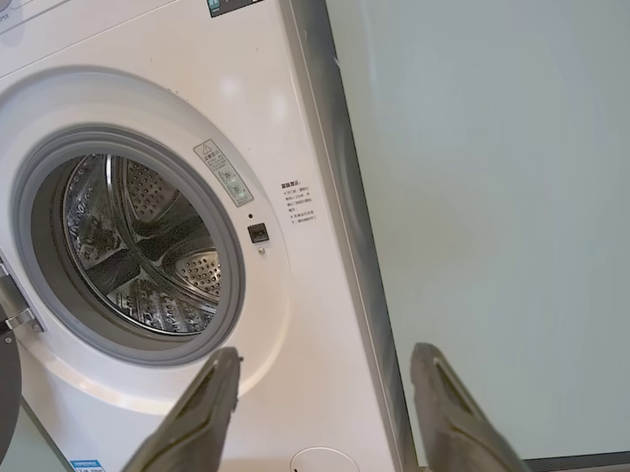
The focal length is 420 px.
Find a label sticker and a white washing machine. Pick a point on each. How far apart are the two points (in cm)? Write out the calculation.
Label sticker: pixel (208, 152), depth ≈ 48.5 cm
White washing machine: pixel (105, 119), depth ≈ 48.4 cm
Difference in the image plane ≈ 12.7 cm
Depth difference = 48.5 - 48.4 = 0.1 cm
Straight-line distance = sqrt(difference in the image plane^2 + depth difference^2) = sqrt(12.7^2 + 0.1^2) = 12.7 cm
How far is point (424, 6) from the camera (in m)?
0.388
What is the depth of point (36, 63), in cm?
45.9
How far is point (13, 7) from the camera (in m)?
0.438
